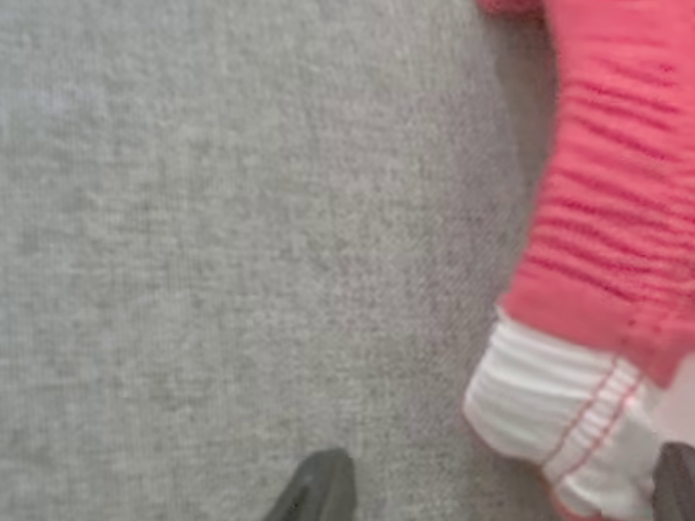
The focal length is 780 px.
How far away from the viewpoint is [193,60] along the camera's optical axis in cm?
11.9

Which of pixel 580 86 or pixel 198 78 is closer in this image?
pixel 580 86

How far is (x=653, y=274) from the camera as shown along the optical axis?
7.8 cm

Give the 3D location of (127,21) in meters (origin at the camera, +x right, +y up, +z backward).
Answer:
(-0.029, 0.031, -0.118)

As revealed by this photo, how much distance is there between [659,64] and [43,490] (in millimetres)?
85

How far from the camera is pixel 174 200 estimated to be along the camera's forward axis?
0.360 ft

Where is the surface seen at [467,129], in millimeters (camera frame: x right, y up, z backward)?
(19, 21, -128)

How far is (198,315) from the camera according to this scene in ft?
0.344

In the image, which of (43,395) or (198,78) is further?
(198,78)

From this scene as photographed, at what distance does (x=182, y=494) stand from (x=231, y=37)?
6.5 centimetres

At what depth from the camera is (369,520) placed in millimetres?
101

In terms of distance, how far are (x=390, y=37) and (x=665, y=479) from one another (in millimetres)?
81

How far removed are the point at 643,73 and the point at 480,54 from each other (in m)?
0.051

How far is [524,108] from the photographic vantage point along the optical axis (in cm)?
13.4

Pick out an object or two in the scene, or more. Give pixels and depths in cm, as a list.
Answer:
- gathered waistband (619, 211): 8.0 cm

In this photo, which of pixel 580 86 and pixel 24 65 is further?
pixel 24 65

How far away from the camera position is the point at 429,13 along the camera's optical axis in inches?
5.32

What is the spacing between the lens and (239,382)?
0.103 metres
